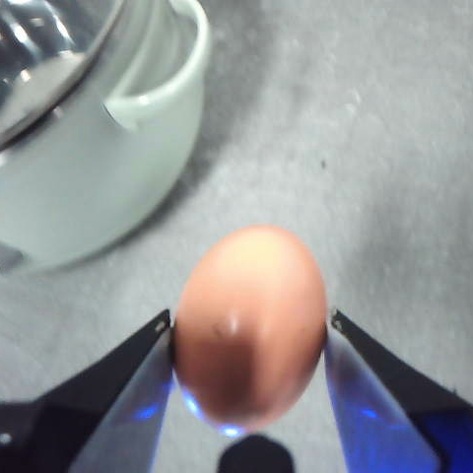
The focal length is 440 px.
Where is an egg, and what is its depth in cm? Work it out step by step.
Location: (248, 325)
Edges: (249, 227), (249, 431)
Apparent size = 431 - 227 = 204 px
True size: about 5.4 cm
Depth = focal length * true size / apparent size = 440 * 5.4 / 204 = 11.6 cm
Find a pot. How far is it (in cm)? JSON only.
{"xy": [65, 122], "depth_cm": 20.1}
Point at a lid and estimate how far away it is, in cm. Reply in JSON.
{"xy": [6, 58], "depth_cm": 31.0}
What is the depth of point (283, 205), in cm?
31.4
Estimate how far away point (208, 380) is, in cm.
10.8
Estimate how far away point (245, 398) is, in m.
0.11
